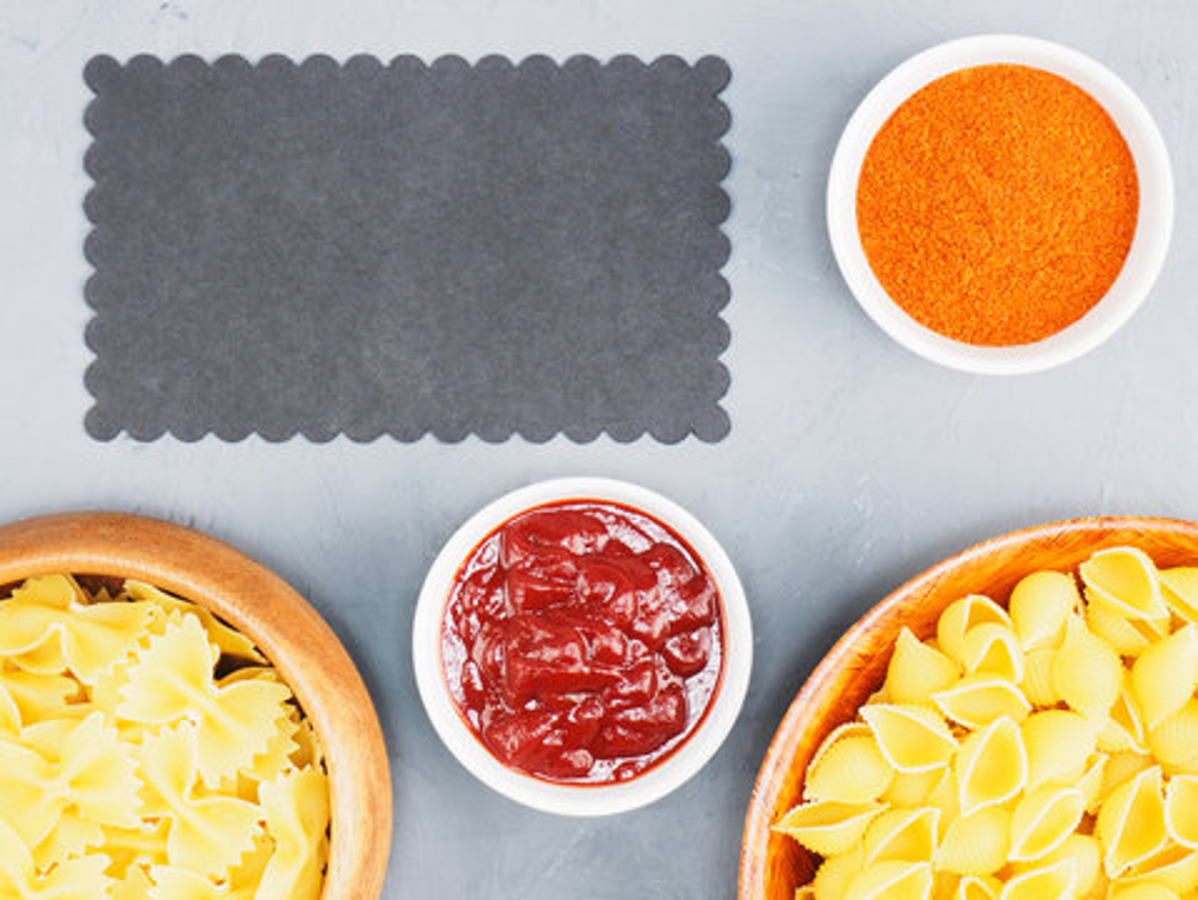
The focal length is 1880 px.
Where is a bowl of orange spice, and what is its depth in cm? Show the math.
Pixel: (1001, 203)
Endpoints: (829, 226), (1171, 183)
Size in pixels = √((1171 − 829)² + (226 − 183)²) = 345 px
Real size ≈ 8.5 cm
Depth = focal length × real size / size in pixels = 1880 × 8.5 / 345 = 46.3 cm
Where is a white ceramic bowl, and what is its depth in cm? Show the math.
Pixel: (1144, 228)
Endpoints: (829, 183), (1171, 221)
Size in pixels = √((1171 − 829)² + (221 − 183)²) = 344 px
Real size ≈ 8.4 cm
Depth = focal length × real size / size in pixels = 1880 × 8.4 / 344 = 45.9 cm
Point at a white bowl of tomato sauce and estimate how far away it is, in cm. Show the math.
Pixel: (583, 646)
Endpoints: (433, 563), (731, 726)
Size in pixels = √((731 − 433)² + (726 − 563)²) = 340 px
Real size ≈ 8.1 cm
Depth = focal length × real size / size in pixels = 1880 × 8.1 / 340 = 44.8 cm
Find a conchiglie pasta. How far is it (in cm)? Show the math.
Pixel: (829, 823)
Endpoints: (774, 828), (881, 811)
Size in pixels = √((881 − 774)² + (828 − 811)²) = 108 px
Real size ≈ 2.5 cm
Depth = focal length × real size / size in pixels = 1880 × 2.5 / 108 = 43.5 cm
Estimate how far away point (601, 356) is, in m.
0.49
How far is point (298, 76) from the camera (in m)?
0.49
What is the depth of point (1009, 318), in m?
0.46
